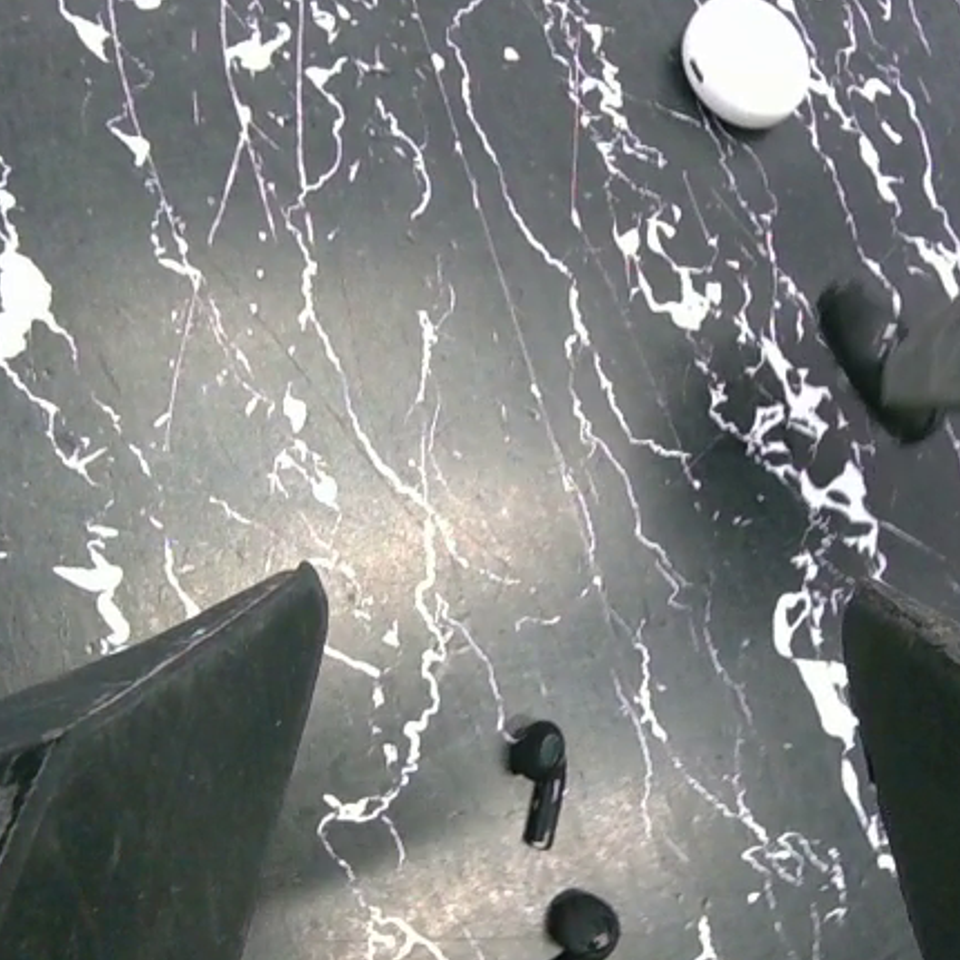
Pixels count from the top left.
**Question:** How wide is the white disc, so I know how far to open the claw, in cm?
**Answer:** 4.9 cm

